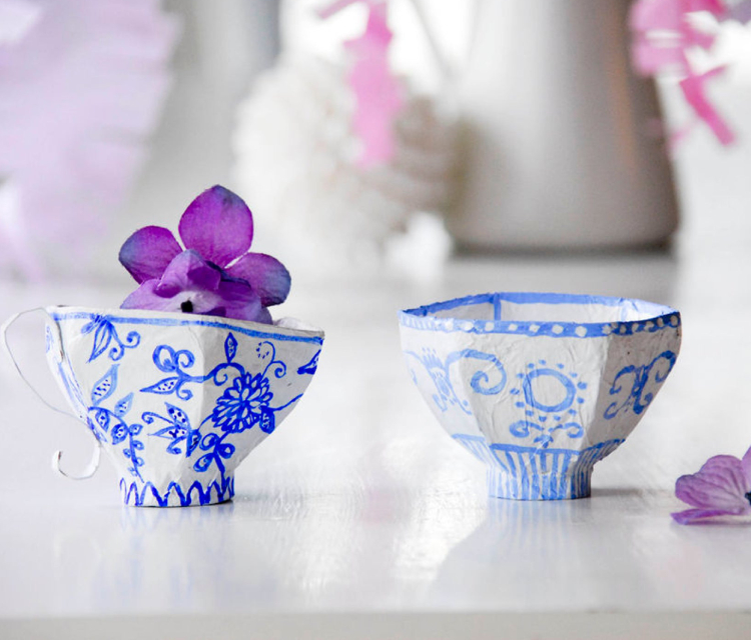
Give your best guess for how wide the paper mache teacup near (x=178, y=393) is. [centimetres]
4 cm.
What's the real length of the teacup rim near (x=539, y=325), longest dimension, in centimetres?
5 cm.
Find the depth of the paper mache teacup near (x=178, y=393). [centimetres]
30 cm.
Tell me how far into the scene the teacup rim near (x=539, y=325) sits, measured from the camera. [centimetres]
30 cm.
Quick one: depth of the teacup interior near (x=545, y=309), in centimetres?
34 cm.
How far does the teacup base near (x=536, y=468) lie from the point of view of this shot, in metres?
0.31 m.
